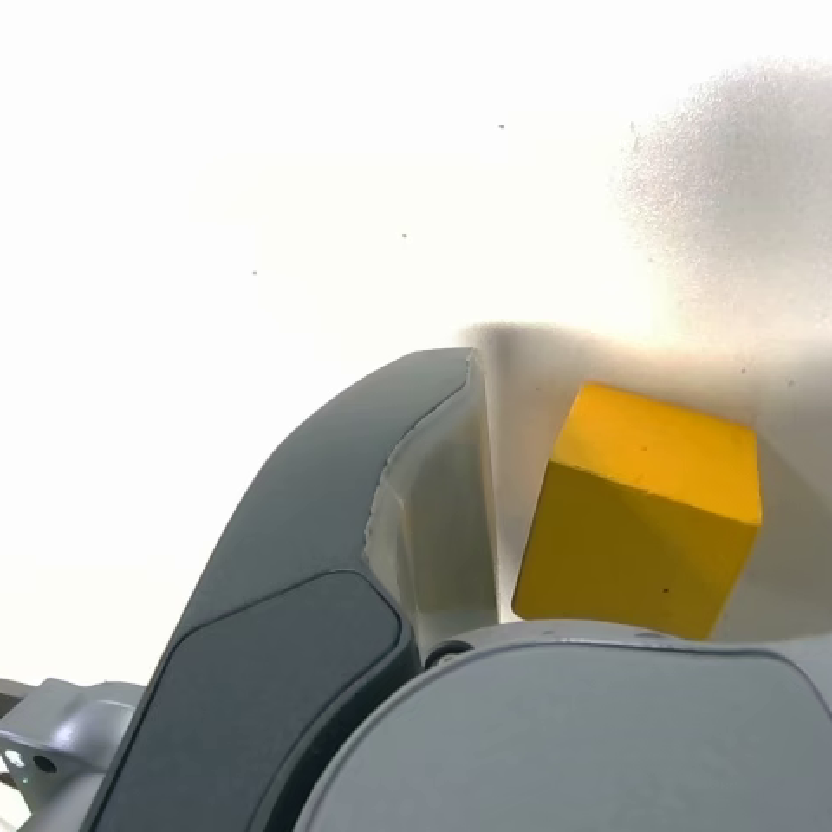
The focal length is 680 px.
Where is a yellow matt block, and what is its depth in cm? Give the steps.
Position in the image: (647, 519)
Edge pixels: (540, 495), (750, 549)
Span in the image = √((750 − 540)² + (549 − 495)²) = 217 px
True span ≈ 3.9 cm
Depth = focal length × true span ÷ span in the image = 680 × 3.9 ÷ 217 = 12.2 cm
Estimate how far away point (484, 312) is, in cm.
16.1
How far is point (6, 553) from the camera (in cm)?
26.9
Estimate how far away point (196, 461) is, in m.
0.21
